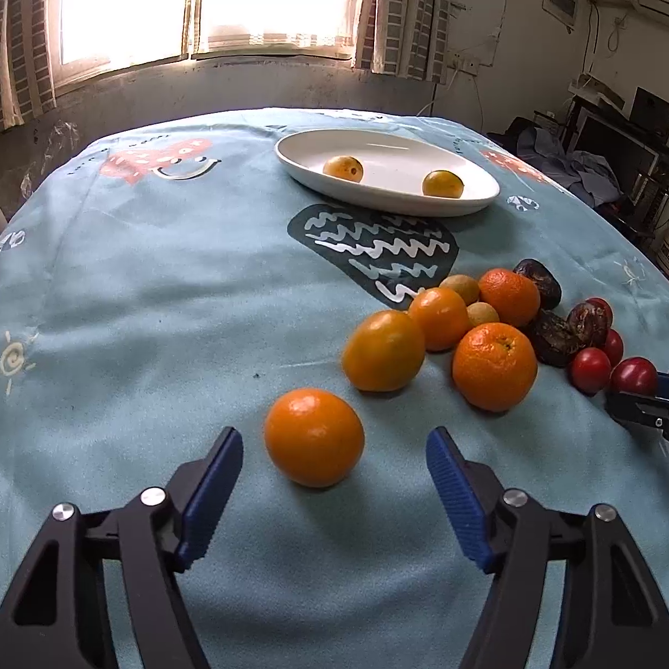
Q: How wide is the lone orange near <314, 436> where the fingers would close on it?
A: 3.9 cm.
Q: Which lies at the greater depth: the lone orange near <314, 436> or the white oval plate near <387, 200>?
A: The white oval plate.
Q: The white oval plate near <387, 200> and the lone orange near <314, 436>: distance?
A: 21.2 cm.
